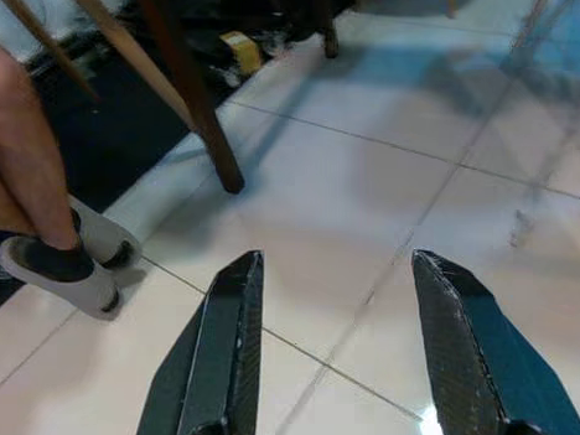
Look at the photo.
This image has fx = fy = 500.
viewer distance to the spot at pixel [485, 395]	7.5 centimeters
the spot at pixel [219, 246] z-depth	111.8 centimeters
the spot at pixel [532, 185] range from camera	101.3 centimeters
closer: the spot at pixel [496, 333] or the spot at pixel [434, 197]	the spot at pixel [496, 333]
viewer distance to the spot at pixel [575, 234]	91.8 centimeters
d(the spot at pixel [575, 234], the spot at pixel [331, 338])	48.5 centimeters
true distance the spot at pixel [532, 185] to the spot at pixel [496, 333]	104.2 centimeters
